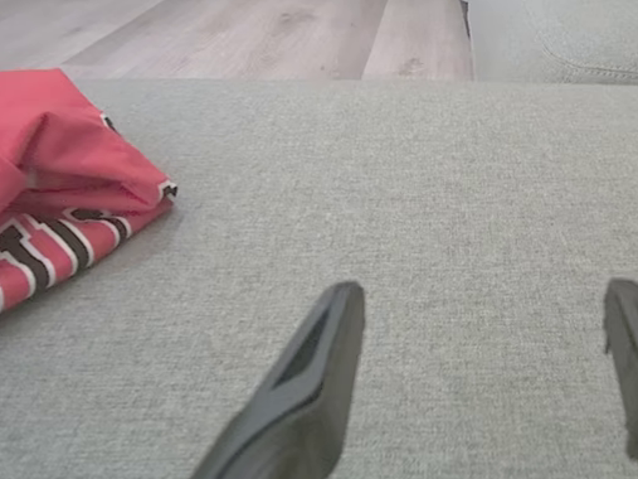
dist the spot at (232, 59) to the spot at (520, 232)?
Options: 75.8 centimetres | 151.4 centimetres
151.4 centimetres
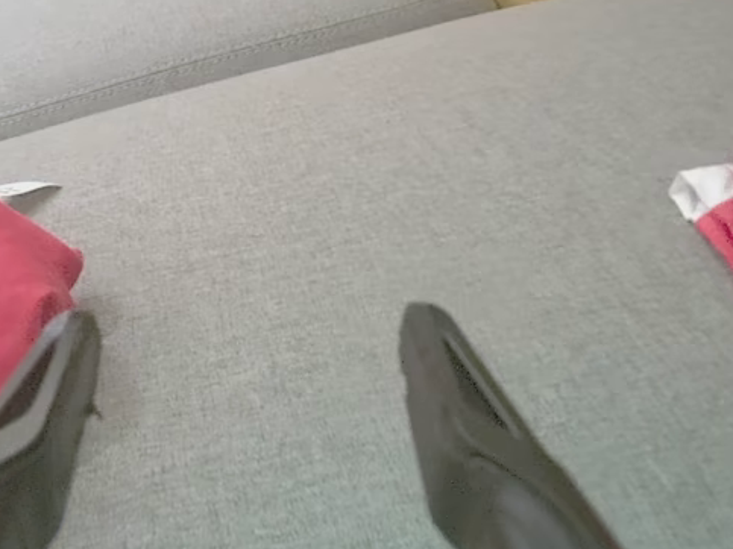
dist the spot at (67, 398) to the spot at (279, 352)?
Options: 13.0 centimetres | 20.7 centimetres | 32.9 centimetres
13.0 centimetres
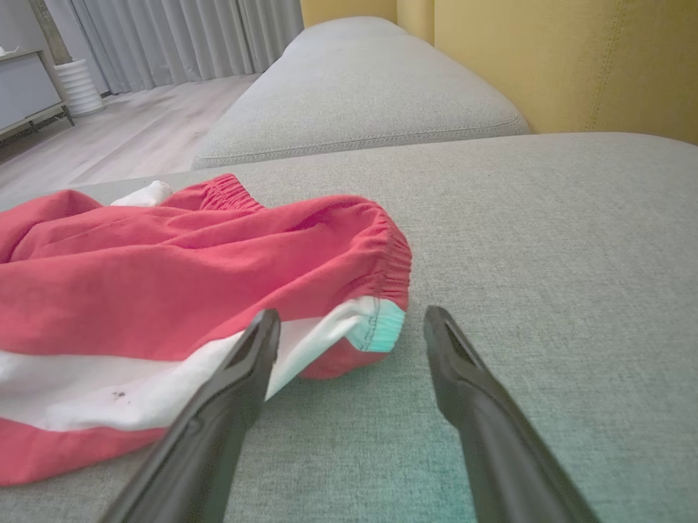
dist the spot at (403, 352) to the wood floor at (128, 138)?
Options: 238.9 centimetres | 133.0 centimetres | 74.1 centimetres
238.9 centimetres
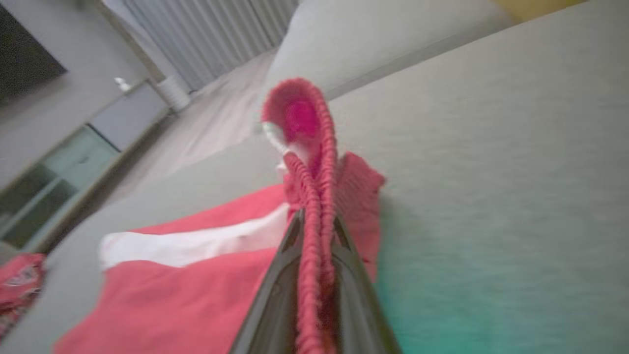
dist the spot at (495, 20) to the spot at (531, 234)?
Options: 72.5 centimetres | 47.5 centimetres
47.5 centimetres
